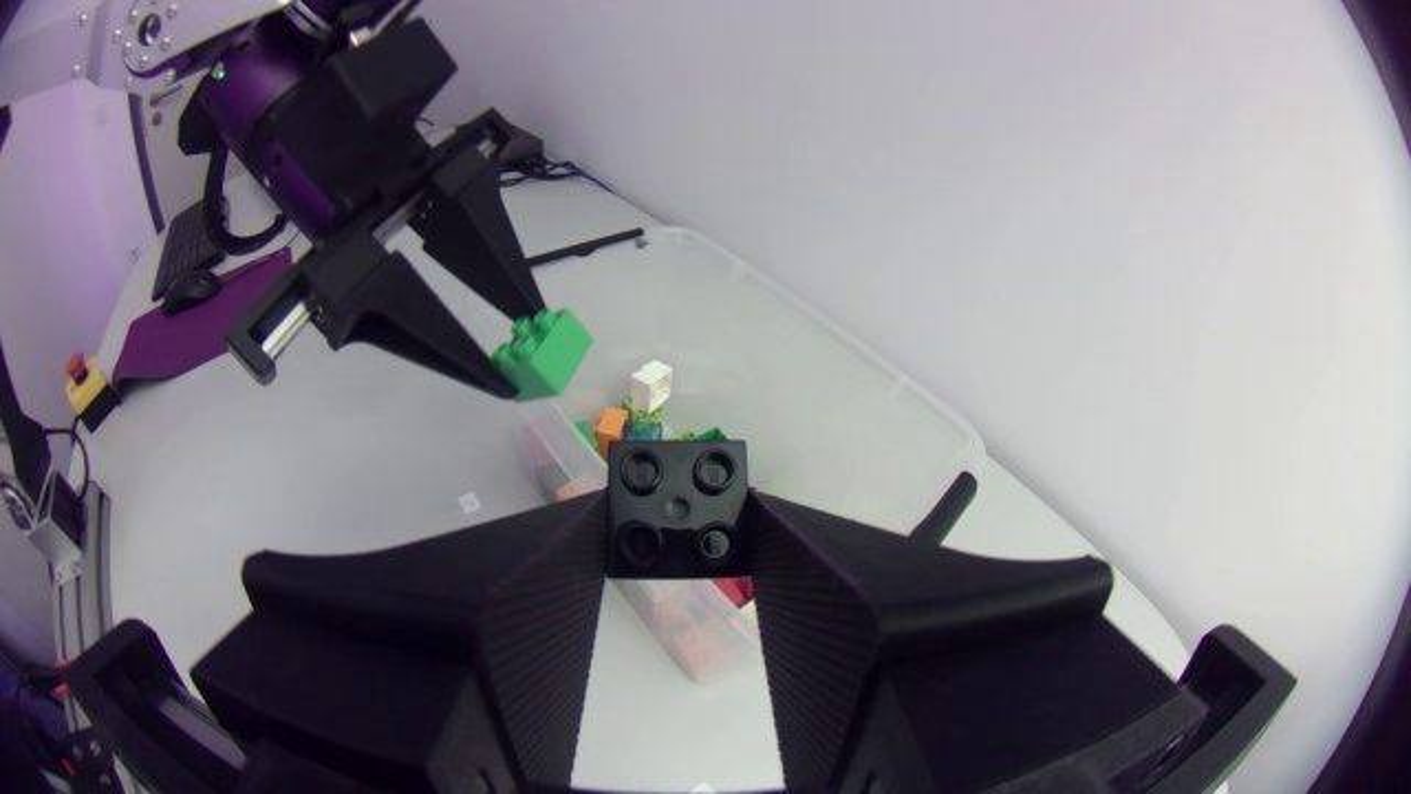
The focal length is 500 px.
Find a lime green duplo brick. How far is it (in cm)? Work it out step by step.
Pixel: (541, 353)
Endpoints: (508, 376), (584, 327)
Size in pixels = sqrt((584 - 508)^2 + (376 - 327)^2) = 90 px
True size ≈ 3.7 cm
Distance = focal length * true size / size in pixels = 500 * 3.7 / 90 = 20.6 cm
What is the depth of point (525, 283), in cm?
20.6
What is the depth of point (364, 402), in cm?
42.6
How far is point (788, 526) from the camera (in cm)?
7.5
